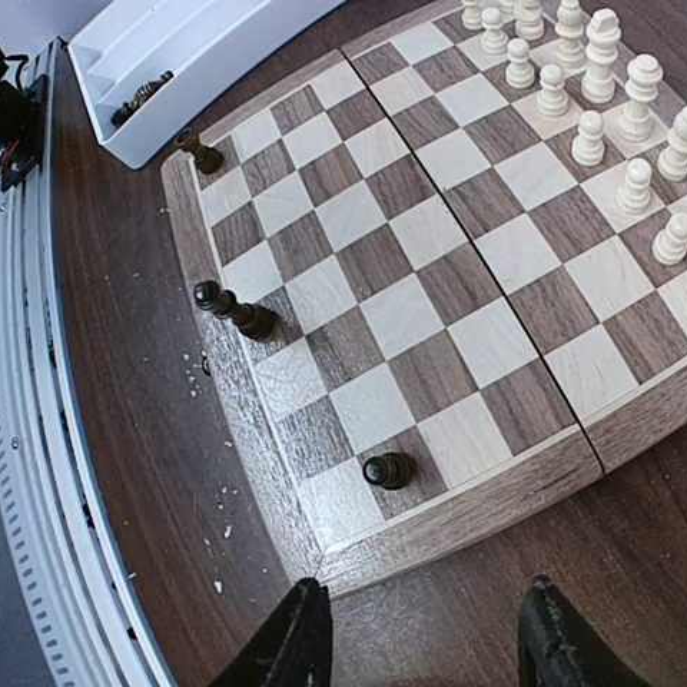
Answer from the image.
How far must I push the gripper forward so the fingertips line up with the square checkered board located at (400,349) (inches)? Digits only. 5.0
